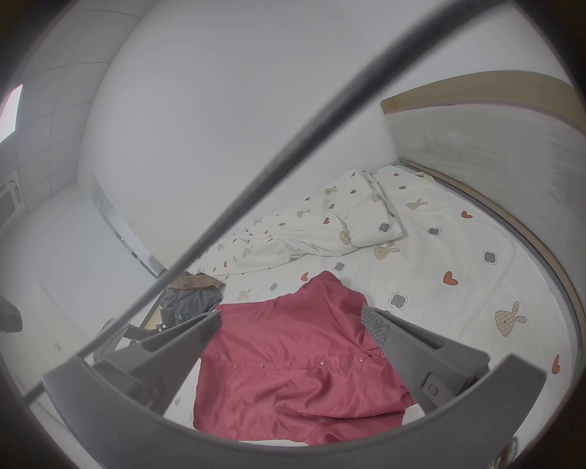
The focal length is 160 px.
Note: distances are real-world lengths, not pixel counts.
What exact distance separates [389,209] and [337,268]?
319 millimetres

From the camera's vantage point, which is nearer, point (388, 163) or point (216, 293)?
point (216, 293)

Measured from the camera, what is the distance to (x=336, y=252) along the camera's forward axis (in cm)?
56.8

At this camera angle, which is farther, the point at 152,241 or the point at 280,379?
the point at 152,241

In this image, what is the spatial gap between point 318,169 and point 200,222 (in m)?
1.13

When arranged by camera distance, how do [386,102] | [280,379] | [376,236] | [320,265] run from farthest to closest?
[386,102] → [320,265] → [376,236] → [280,379]

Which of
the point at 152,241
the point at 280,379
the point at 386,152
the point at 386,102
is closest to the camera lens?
the point at 280,379

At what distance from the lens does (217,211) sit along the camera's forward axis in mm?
1265

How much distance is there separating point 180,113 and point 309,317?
1482mm

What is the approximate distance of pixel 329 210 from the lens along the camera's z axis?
835 mm

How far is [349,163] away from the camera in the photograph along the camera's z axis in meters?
0.99

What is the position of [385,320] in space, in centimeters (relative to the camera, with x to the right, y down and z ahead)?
(4.7, 4.4, 6.7)

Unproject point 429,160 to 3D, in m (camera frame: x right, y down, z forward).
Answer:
(0.669, -0.361, 0.571)

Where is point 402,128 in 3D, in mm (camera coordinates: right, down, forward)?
(602, -578, 654)

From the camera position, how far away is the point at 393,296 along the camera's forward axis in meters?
0.34

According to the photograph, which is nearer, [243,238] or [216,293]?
[216,293]

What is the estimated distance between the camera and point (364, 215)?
57.3 cm

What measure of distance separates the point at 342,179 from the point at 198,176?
1093 mm

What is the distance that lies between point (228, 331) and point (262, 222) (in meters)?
0.79

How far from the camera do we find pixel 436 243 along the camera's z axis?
370 mm

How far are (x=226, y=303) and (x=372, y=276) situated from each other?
0.66 m

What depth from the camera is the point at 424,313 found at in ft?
0.88

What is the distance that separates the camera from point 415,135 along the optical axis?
0.57 metres
